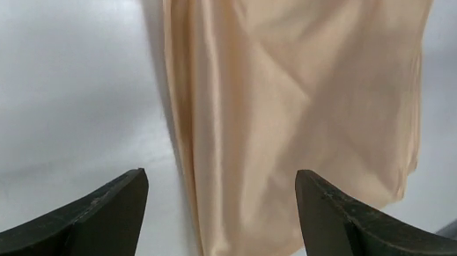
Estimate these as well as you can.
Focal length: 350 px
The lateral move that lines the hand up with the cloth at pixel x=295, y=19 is 0.05 metres right.
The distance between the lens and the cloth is 0.24 metres.
